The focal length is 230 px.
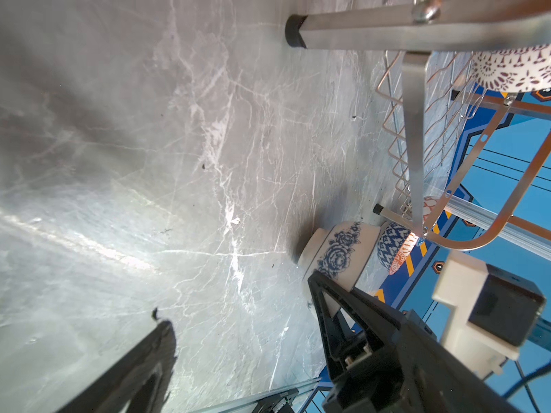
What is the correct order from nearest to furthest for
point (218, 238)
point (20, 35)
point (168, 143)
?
1. point (20, 35)
2. point (168, 143)
3. point (218, 238)

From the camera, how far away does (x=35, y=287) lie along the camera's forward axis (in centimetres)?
12.2

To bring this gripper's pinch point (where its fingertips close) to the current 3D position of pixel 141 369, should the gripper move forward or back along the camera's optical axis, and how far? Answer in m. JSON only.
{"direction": "back", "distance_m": 0.021}

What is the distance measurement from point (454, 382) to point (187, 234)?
0.15 metres

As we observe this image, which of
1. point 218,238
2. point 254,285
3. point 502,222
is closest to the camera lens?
point 218,238

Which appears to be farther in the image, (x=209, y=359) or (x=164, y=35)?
(x=209, y=359)

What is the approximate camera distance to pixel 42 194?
107 mm

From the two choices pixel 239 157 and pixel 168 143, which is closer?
pixel 168 143

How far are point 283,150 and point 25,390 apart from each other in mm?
211

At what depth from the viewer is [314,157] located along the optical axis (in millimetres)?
217

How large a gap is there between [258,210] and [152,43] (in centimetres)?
12.5

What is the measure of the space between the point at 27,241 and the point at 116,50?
0.292ft

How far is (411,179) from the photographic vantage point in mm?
186

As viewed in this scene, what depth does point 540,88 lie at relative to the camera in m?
0.19

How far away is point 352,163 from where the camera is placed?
0.27m

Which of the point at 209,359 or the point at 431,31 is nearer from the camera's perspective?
the point at 431,31

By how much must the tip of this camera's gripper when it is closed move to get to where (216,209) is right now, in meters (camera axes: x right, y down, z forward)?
(-0.047, -0.048, 0.077)

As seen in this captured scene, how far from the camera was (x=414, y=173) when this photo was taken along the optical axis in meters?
0.17

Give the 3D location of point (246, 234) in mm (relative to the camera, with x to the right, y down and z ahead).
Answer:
(-25, 22, 204)

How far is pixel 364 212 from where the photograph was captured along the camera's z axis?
1.184 ft

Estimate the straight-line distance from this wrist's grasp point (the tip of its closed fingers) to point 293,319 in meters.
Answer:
0.30

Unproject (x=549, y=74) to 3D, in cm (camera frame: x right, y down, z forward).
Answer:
(23.6, -10.6, 18.4)

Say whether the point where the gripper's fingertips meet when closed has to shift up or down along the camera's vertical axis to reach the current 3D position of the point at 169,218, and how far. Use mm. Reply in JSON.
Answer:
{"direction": "up", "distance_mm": 43}

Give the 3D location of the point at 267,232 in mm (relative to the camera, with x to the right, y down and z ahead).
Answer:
(-7, 23, 222)

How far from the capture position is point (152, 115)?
119 millimetres

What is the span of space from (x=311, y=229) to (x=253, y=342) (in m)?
0.16

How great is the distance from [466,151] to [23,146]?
0.86 metres
